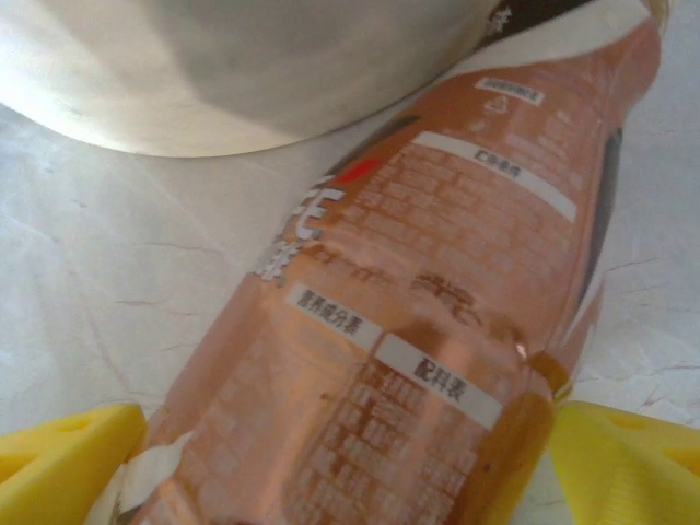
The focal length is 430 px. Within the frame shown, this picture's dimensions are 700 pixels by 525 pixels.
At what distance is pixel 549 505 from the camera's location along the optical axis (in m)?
0.096

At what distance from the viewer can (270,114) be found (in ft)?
0.340

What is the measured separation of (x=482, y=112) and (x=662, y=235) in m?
0.067

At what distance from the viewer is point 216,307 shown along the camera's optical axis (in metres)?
0.115

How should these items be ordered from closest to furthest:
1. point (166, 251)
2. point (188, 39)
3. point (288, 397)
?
point (288, 397), point (188, 39), point (166, 251)

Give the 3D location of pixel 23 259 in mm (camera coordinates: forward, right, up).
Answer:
(124, -93, 1)

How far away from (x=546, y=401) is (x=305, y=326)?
0.119 ft

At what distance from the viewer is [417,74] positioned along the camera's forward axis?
0.355ft

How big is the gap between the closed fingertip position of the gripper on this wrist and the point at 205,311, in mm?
49

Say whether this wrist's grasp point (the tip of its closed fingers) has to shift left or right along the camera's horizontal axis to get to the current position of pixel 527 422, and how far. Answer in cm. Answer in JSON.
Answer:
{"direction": "right", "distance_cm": 2.5}

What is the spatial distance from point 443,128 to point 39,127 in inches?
4.98

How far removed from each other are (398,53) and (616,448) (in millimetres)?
90

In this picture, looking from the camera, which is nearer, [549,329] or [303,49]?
[549,329]

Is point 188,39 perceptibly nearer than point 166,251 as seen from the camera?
Yes

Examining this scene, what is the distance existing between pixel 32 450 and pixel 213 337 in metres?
0.037

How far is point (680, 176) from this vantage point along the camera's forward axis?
10.7cm

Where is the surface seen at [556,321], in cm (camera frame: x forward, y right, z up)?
(6.2, 3.1, -0.8)

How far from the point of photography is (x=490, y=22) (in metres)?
0.094

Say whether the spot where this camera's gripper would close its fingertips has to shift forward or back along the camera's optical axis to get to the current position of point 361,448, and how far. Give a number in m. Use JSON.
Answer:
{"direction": "back", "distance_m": 0.040}

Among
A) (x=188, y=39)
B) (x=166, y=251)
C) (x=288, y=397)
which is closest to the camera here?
(x=288, y=397)

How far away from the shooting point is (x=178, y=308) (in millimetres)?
116

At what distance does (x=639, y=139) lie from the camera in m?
0.110

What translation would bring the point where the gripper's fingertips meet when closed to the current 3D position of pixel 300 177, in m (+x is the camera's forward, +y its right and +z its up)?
(0.026, -0.013, 0.059)

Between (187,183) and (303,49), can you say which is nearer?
(303,49)

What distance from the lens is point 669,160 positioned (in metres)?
0.108

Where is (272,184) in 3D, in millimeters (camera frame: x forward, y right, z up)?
(119, -20, 22)

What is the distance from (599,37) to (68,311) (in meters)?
0.141
